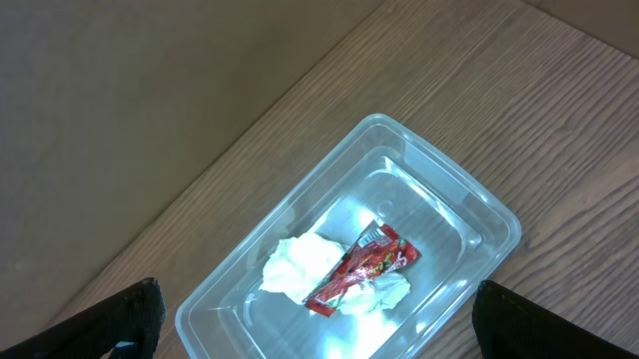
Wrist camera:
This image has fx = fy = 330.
viewer distance to the red wrapper located at (382,252) (metres): 0.36
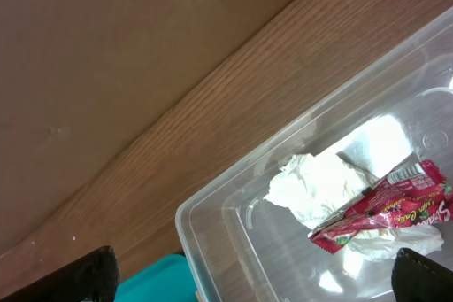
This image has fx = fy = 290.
viewer distance to the red wrapper located at (412,199) (metres): 0.25
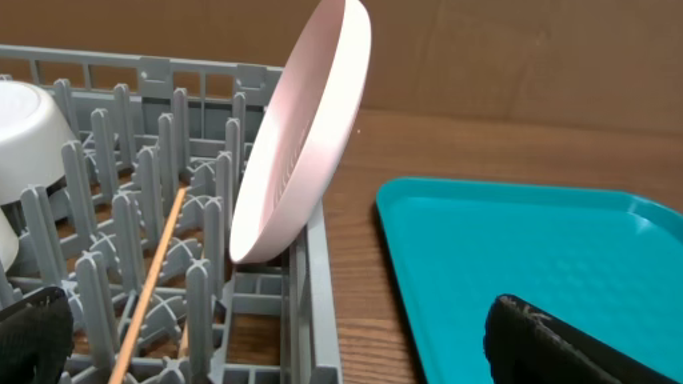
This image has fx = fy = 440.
viewer distance to the thin wooden chopstick located at (127,350) (metres): 0.23
